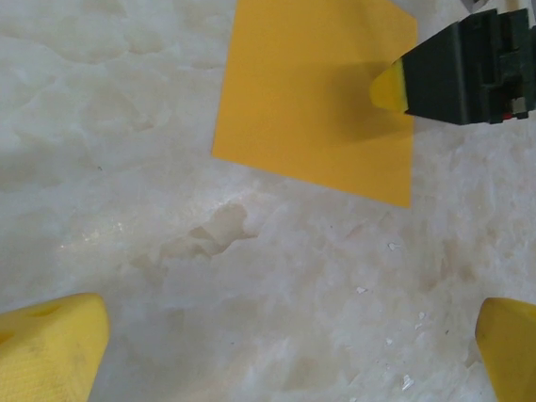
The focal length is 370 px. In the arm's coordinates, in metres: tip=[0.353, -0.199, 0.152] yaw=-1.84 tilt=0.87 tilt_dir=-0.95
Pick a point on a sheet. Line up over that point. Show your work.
Sheet: pixel (306, 90)
Where the gripper would land: (142, 277)
Offset right in the image ≈ 0.109 m
Offset up in the image ≈ 0.136 m
Image right, in the arm's axes = (cos(yaw), sin(yaw)) = (cos(-1.84), sin(-1.84)) = (-0.266, -0.964)
Image up, in the arm's axes = (-sin(yaw), cos(yaw)) = (0.964, -0.266)
Move = offset right × image right + offset up × image up = 0.109 × (-0.266, -0.964) + 0.136 × (0.964, -0.266) = (0.102, -0.141) m
Goal = tip + move = (0.353, -0.199) + (0.102, -0.141) = (0.455, -0.340) m
Distance to move = √(0.102² + (-0.141)²) = 0.174 m
Lined up before the move (within 0.02 m)? 0.174 ≥ 0.02, so no
